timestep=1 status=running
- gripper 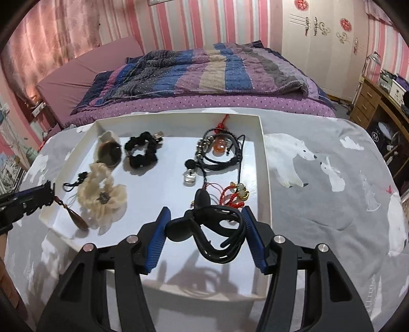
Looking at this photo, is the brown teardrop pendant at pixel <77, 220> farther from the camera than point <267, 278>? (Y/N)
Y.
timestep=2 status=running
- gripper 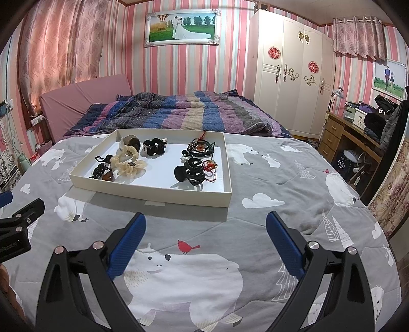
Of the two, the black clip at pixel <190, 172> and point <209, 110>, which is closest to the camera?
The black clip at pixel <190, 172>.
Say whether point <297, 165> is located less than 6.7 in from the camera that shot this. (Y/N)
N.
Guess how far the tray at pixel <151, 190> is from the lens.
About 9.3 in.
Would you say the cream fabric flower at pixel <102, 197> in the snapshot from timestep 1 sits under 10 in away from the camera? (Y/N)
Y.
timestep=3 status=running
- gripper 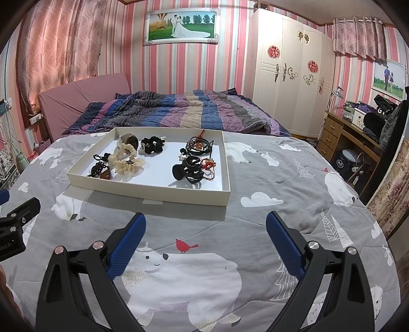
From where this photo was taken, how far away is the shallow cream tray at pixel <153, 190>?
About 9.2 in.
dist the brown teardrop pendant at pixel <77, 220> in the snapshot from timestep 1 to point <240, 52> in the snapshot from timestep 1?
About 78.4 in.
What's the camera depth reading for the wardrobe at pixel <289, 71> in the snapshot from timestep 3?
About 73.1 in.
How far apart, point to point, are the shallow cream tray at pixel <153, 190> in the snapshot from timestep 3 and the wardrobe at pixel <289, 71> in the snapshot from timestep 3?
About 103.5 in.
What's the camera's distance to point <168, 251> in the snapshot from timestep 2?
About 7.1 in.
